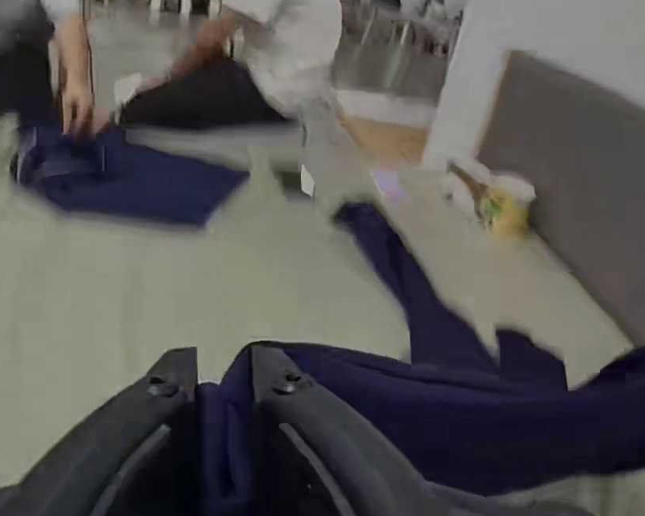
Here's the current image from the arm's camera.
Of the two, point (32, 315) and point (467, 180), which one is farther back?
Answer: point (467, 180)
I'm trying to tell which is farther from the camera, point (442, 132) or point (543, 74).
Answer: point (442, 132)
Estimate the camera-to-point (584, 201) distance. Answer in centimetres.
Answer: 85.9
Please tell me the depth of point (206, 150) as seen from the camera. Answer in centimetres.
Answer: 95.9
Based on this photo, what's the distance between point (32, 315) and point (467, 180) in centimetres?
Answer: 94.9
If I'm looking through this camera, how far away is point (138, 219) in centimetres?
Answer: 67.7
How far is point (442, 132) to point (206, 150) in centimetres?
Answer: 98.3
